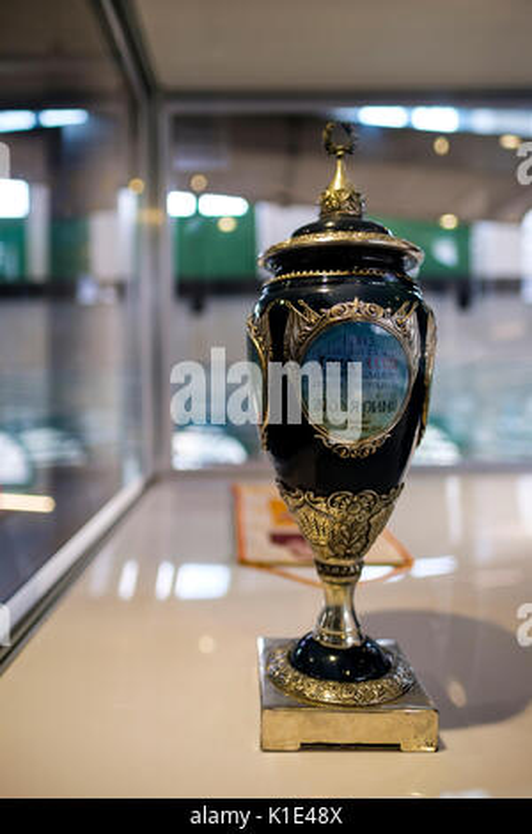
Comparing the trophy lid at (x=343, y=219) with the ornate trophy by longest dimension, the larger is the ornate trophy.
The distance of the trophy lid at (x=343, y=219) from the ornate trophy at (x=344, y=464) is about 18.3 cm.
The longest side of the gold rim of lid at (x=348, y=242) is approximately 12.0 cm.
